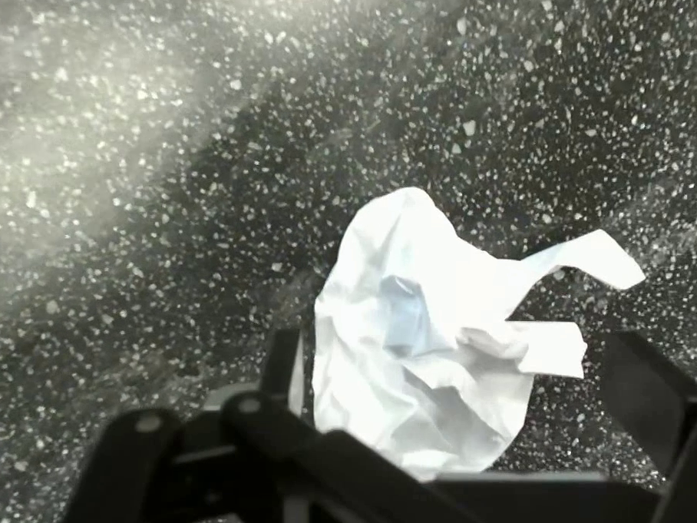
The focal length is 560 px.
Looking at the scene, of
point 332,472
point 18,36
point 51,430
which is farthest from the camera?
point 51,430

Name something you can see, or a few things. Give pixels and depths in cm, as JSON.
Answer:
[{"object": "crumpled paper", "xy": [422, 336], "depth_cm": 21.5}]

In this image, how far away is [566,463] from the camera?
26.6 centimetres

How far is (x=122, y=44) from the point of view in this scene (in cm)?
19.2

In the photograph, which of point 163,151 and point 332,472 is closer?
point 332,472

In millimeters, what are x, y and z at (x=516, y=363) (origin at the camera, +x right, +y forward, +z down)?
(67, 223, 41)

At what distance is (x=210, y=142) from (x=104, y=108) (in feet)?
0.12

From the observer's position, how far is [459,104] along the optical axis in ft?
0.71

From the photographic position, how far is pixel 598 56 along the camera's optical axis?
8.76 inches

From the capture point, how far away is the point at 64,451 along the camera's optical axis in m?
0.22

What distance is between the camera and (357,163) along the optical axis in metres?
0.21

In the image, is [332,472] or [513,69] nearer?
[332,472]

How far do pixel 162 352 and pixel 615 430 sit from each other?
208mm

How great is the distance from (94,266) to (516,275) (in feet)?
0.54

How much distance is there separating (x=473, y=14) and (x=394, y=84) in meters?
0.04

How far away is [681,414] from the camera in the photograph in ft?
0.37

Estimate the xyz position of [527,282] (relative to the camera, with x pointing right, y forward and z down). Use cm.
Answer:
(7.5, 23.6, 0.9)

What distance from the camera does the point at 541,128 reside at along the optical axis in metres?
0.23
